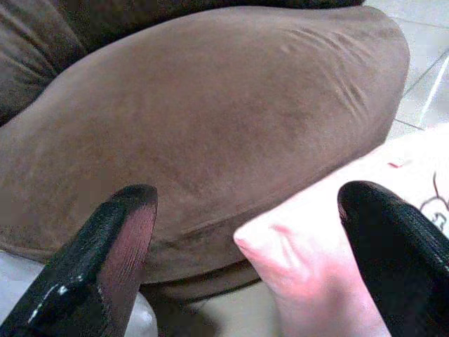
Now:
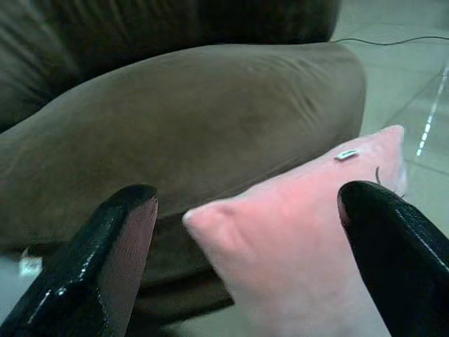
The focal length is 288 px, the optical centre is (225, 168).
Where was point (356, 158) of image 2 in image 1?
[412, 162]
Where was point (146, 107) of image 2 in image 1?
[173, 99]
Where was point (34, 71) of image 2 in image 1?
[33, 46]
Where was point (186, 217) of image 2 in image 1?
[238, 237]
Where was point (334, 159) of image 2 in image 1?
[389, 164]
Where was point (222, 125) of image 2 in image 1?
[261, 122]
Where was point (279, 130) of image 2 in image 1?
[324, 126]
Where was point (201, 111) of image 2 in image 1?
[237, 104]
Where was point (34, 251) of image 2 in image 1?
hidden
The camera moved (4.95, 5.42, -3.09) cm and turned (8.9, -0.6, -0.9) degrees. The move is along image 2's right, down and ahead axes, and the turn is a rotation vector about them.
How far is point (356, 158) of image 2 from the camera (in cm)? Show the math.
In image 1: (412, 162)
Lens distortion: small
Without the rotation = (412, 162) rotated by (-8.9, 0.6, 0.9) degrees = (418, 210)
Shift in x = 418 − 356 = 62 px
Pixels from centre = 418 − 225 = 193 px
Depth = (focal length × move right − pixels from centre × move ahead) / shift = (288 × 4.95 − 193 × (-3.09)) / 62 = (1425.6 − (-596.37)) / 62 = 2021.97 / 62 = 32.6 cm
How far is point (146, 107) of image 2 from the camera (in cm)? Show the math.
In image 1: (173, 99)
Lens distortion: small
Without the rotation = (173, 99) rotated by (-8.9, 0.6, 0.9) degrees = (178, 144)
Shift in y = 144 − 107 = 37 px
Pixels from centre = 144 − 168 = -24 px
Depth = (focal length × move down − pixels from centre × move ahead) / shift = (288 × 5.42 − (-24) × (-3.09)) / 37 = (1560.96 − 74.16) / 37 = 1486.8 / 37 = 40.2 cm
